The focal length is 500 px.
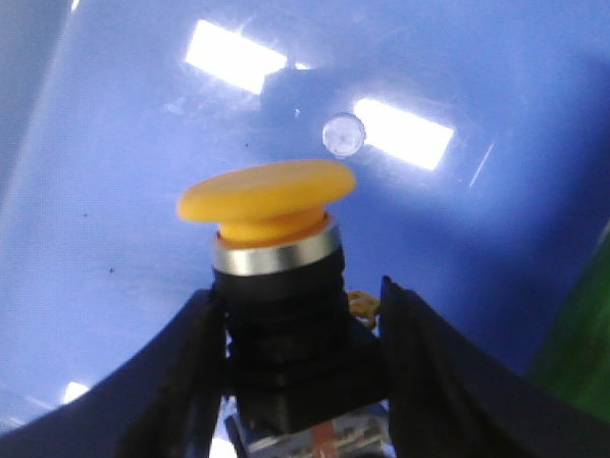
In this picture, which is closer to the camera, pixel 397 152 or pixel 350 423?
pixel 350 423

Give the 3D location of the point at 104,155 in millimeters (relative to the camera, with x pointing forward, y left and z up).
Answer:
(184, 74, 27)

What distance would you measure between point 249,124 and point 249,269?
0.085 m

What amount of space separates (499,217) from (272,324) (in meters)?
0.106

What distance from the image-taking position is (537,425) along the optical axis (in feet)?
0.225

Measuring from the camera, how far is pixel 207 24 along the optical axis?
6.74 inches

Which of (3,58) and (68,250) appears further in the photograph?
(68,250)

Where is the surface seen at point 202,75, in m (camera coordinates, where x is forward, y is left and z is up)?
(0.176, 0.036, 0.054)

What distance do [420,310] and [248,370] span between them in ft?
0.132

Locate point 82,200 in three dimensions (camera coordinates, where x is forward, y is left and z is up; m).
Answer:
(0.188, 0.084, 0.011)

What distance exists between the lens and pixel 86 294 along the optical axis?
0.647 feet

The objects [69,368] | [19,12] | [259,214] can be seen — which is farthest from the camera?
[69,368]

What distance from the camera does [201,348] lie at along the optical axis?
0.314 feet

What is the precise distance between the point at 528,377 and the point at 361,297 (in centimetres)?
5.7

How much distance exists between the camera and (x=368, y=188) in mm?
182

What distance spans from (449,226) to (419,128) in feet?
0.123

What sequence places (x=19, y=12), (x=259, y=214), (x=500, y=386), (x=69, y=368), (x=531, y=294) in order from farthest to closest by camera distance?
1. (x=69, y=368)
2. (x=531, y=294)
3. (x=19, y=12)
4. (x=259, y=214)
5. (x=500, y=386)

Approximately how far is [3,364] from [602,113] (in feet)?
0.803

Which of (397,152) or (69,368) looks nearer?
(397,152)

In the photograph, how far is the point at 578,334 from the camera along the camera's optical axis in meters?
0.141

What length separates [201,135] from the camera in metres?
0.180

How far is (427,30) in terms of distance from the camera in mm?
168

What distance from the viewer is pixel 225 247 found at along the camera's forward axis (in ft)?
0.363
